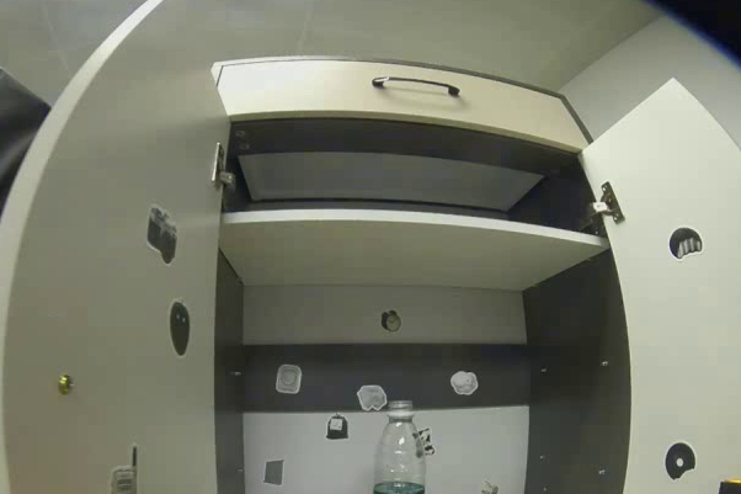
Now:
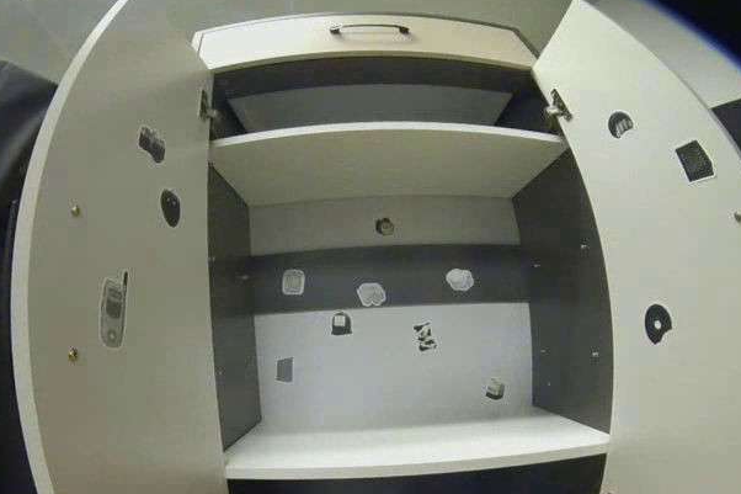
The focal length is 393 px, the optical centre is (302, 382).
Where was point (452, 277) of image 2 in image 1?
[456, 380]
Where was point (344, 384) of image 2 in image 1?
[335, 489]
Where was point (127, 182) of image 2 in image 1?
[129, 305]
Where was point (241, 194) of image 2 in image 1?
[240, 272]
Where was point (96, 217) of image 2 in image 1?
[90, 378]
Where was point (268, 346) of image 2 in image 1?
[257, 446]
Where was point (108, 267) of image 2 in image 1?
[110, 450]
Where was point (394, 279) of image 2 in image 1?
[396, 380]
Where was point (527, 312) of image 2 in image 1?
[527, 414]
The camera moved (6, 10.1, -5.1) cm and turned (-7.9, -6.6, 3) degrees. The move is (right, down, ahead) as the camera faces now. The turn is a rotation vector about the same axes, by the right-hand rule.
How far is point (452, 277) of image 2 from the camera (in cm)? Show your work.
Match in image 1: (456, 380)
Lens distortion: too large to triangulate
Depth by eye ≈ 62.6 cm
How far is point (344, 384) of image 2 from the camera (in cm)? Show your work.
Match in image 1: (335, 489)
Lens distortion: too large to triangulate
Depth by eye ≈ 67.5 cm
